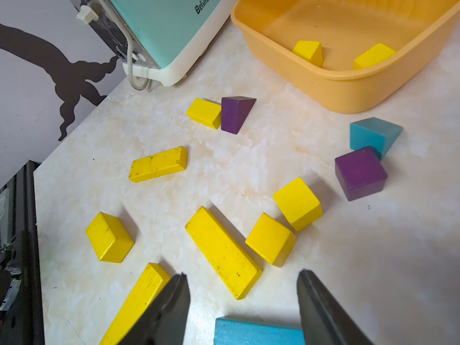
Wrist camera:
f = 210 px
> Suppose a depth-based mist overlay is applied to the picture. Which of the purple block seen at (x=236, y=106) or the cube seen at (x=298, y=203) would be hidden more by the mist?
The purple block.
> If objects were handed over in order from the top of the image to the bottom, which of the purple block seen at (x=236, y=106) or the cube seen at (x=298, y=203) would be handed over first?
The purple block.
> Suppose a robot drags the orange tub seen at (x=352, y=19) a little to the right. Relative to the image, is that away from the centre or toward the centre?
Away from the centre.
